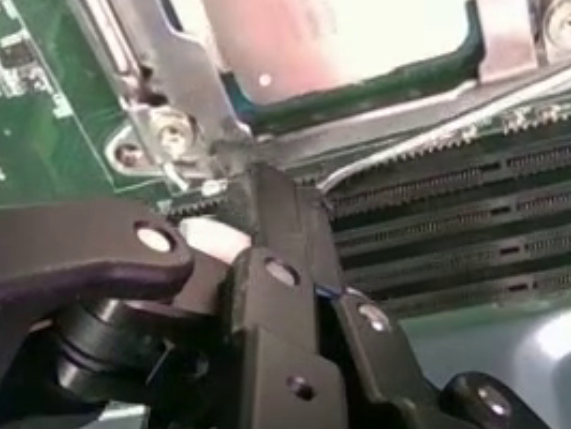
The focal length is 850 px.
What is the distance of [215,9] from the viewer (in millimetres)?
140

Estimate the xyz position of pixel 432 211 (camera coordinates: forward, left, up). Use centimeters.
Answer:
(17.0, -2.9, 0.0)

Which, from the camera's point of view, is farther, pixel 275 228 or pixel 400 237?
pixel 400 237

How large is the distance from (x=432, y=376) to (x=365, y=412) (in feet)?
0.271

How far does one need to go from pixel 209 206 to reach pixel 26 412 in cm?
8.0

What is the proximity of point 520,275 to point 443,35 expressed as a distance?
6.1 cm

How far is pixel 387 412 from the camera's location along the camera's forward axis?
0.340ft

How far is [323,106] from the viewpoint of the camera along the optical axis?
0.151 metres

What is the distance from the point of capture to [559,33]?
14.1 centimetres

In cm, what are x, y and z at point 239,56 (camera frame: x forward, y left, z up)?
(14.5, 0.8, 2.7)

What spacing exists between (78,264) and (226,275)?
0.095ft

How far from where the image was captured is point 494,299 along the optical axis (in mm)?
184

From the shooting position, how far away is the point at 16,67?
0.514 feet

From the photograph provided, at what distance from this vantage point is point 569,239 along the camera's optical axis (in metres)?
0.172

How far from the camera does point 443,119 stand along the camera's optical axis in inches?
6.12

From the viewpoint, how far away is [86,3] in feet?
0.467

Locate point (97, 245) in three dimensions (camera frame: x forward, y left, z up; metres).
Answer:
(0.103, 0.023, -0.004)

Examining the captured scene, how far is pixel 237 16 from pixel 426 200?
5.4cm

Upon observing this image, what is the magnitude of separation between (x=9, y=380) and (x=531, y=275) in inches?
4.50
